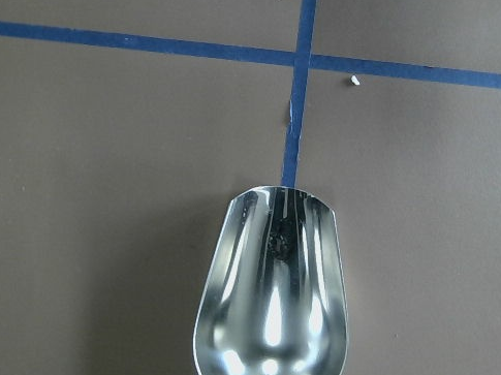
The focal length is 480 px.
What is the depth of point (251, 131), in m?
0.333
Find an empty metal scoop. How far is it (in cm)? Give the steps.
Location: (271, 308)
Edge pixels: (203, 294), (346, 314)
Span in pixels = sqrt((346 - 203)**2 + (314 - 294)**2) = 144 px
Real span ~ 9.7 cm
Depth = focal length * real span / span in pixels = 480 * 9.7 / 144 = 32.3 cm
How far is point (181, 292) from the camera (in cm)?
33.8
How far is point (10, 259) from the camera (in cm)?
33.7
